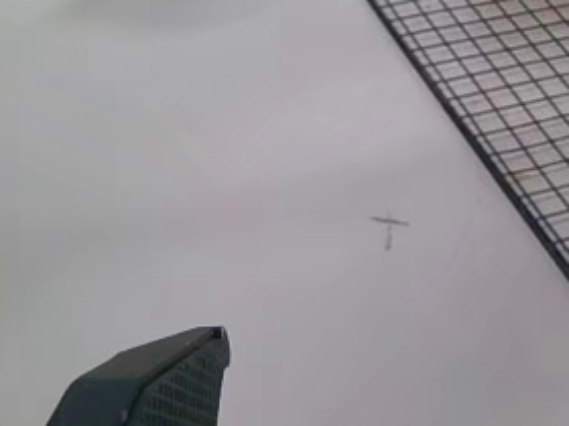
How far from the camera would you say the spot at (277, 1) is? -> 393 millimetres
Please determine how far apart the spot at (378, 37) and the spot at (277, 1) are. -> 56 millimetres
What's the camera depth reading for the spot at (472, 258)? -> 270 millimetres
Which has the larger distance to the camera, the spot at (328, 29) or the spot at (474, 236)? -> the spot at (328, 29)
